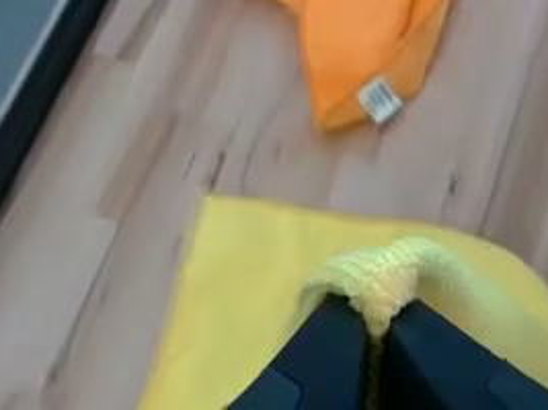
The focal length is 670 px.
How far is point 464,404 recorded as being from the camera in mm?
65

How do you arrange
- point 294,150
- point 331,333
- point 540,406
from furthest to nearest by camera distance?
point 294,150
point 331,333
point 540,406

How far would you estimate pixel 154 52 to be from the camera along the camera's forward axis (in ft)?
1.645

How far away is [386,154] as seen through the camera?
16.93 inches

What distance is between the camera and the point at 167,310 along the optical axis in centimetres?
43.0

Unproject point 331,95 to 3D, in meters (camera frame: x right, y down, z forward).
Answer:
(0.038, -0.072, 0.434)

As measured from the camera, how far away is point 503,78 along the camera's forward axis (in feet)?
1.402

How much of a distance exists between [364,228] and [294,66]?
13.1cm

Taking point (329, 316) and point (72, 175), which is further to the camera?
point (72, 175)

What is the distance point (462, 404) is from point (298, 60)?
422 mm

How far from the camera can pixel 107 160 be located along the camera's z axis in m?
0.479

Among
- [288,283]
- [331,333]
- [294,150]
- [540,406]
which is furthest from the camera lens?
[294,150]

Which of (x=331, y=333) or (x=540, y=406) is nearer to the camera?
(x=540, y=406)

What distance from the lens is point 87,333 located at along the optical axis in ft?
1.440

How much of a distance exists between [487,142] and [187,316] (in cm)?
22.0

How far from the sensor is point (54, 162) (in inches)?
19.26

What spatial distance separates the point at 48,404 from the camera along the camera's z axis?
42.9 centimetres

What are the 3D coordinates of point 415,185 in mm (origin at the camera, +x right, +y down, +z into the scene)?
(90, -12, 418)

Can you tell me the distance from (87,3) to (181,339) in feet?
0.892

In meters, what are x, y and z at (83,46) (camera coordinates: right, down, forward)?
(-0.147, -0.123, 0.516)

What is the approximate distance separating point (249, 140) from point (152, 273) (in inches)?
4.35

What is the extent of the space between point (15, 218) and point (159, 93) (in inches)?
5.36
